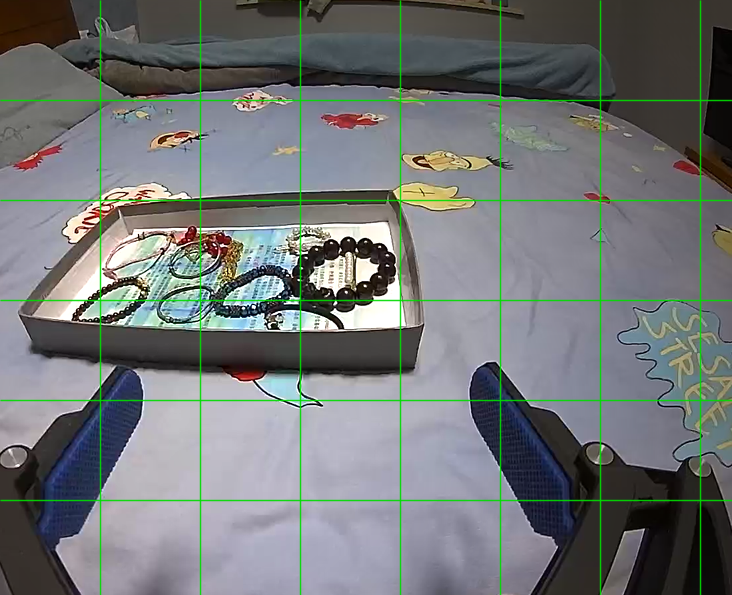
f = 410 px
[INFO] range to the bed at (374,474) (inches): 7.5
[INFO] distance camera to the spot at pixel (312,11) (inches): 72.8
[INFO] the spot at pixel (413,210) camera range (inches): 16.7
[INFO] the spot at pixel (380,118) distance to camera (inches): 29.9
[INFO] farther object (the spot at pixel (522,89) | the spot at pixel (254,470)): spot at pixel (522,89)
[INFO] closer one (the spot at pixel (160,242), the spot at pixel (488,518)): spot at pixel (488,518)
